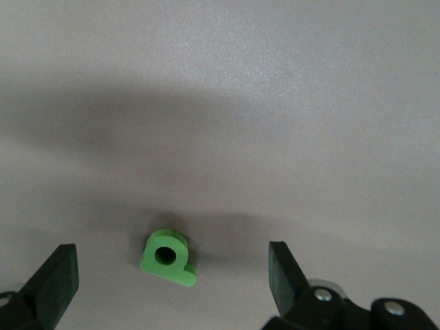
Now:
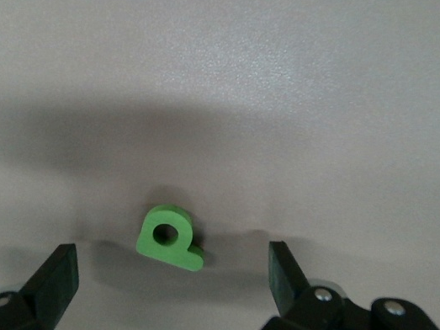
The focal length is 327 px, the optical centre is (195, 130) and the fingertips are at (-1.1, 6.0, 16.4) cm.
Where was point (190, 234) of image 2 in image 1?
[186, 255]
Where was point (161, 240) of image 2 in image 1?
[161, 260]
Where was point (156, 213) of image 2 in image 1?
[158, 238]
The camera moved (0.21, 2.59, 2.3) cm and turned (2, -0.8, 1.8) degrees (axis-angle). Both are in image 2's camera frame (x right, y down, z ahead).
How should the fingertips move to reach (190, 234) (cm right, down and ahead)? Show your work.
Same point in image 1: (186, 255)
Lens distortion: small
Corrected for the turn = (186, 255) rotated by (-2, 0.8, -1.8) degrees = (195, 268)
Shift in y = 268 - 234 = 34 px
Pixels from centre = 268 - 130 = 138 px
Depth = (focal length * move down - pixels from centre * move ahead) / shift = (327 * 2.59 - 138 * 2.3) / 34 = (846.93 - 317.4) / 34 = 529.53 / 34 = 15.6 cm
Right of the camera = (x - centre x) * depth / focal length = (190 - 195) * 15.6 / 327 = -0.2 cm
Down from the camera = (y - centre y) * depth / focal length = (234 - 130) * 15.6 / 327 = 5.0 cm
Offset = (right, down, depth) - fingertips = (-0.2, 5.0, 15.6) - (-1.1, 6.0, 16.4) = (0.9, -1.0, -0.8) cm
If I closed now, would that point be between the fingertips? maybe
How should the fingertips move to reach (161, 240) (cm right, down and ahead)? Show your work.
Same point in image 1: (161, 260)
Lens distortion: small
Corrected for the turn = (161, 260) rotated by (-2, 0.8, -1.8) degrees = (169, 274)
Shift in y = 274 - 240 = 34 px
Pixels from centre = 274 - 130 = 144 px
Depth = (focal length * move down - pixels from centre * move ahead) / shift = (327 * 2.59 - 144 * 2.3) / 34 = (846.93 - 331.2) / 34 = 515.73 / 34 = 15.2 cm
Right of the camera = (x - centre x) * depth / focal length = (161 - 195) * 15.2 / 327 = -1.6 cm
Down from the camera = (y - centre y) * depth / focal length = (240 - 130) * 15.2 / 327 = 5.1 cm
Offset = (right, down, depth) - fingertips = (-1.6, 5.1, 15.2) - (-1.1, 6.0, 16.4) = (-0.5, -0.9, -1.2) cm
If I closed now, would that point be between the fingertips? yes
